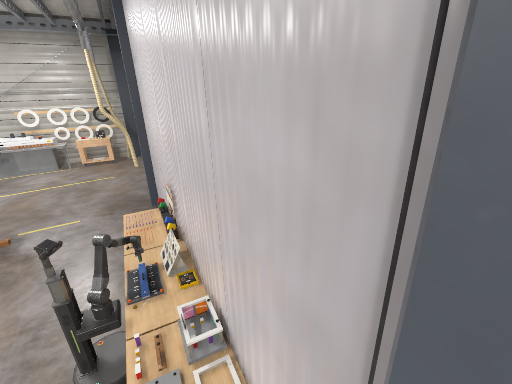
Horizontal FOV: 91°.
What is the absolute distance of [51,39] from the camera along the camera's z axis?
8811mm

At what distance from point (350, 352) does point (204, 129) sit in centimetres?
109.3

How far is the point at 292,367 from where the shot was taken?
2.822ft

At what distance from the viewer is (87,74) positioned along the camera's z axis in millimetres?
9541

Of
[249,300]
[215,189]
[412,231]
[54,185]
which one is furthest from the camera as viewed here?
[54,185]

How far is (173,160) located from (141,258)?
3.306 feet

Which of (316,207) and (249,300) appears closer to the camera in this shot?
(316,207)

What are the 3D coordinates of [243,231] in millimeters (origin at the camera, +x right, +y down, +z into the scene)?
(-52, 164, 1053)

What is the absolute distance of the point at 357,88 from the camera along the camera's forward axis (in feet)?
1.359

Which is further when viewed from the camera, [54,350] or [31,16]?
[31,16]

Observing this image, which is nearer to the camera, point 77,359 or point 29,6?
point 77,359

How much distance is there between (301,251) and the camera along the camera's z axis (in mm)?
670

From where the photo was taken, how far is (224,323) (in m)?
1.762

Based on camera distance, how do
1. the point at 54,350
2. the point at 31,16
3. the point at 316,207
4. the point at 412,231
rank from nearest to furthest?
the point at 412,231 < the point at 316,207 < the point at 54,350 < the point at 31,16

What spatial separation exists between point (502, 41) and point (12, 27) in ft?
40.885

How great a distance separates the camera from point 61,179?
816.2cm

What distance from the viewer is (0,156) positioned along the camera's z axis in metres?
8.445

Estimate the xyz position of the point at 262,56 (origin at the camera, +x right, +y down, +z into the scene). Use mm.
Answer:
(17, -354, 661)

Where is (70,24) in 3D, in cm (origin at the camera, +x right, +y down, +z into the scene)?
(-640.4, -578.3, 874.8)

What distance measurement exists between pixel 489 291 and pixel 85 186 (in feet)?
29.201

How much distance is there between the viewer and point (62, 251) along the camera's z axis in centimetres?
425.5

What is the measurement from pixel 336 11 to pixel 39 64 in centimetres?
1217.3

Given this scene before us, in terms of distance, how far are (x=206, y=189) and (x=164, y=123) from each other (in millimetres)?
1445
